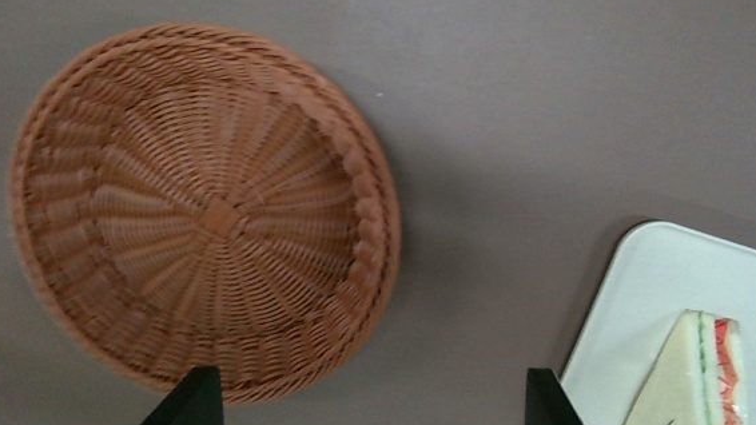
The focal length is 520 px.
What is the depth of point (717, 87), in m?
0.403
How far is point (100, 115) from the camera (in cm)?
39.1
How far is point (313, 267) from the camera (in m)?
0.429
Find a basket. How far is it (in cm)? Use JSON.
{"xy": [199, 210], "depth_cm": 42.1}
